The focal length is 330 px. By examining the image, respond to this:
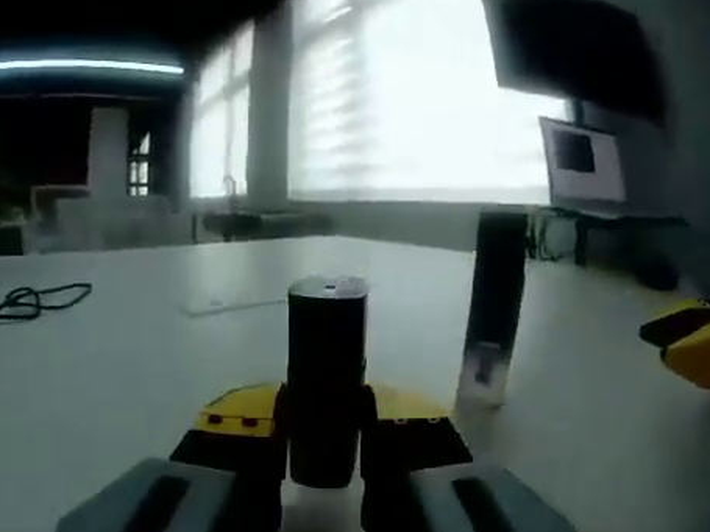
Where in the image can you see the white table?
(33, 412)

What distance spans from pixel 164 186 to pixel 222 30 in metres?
2.398

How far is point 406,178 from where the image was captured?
1.498 m

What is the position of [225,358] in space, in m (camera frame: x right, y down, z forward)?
(-0.101, 0.075, 0.245)

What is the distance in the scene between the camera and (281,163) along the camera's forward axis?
2.182 meters

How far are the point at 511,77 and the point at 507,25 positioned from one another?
0.159 meters

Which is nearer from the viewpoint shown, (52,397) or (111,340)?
(52,397)

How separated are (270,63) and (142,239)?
1934 mm

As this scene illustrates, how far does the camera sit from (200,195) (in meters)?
3.183

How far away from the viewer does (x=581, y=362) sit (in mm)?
228

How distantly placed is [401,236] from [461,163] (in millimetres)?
448

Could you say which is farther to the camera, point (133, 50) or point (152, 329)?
point (133, 50)

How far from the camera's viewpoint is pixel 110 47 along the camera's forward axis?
7.111ft

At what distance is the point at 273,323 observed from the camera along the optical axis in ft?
1.091

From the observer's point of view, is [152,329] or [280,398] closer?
[280,398]

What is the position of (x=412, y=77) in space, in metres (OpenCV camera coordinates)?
(0.300, -0.884, 1.391)

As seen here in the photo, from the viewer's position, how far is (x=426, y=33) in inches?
50.67

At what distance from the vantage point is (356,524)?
0.103m
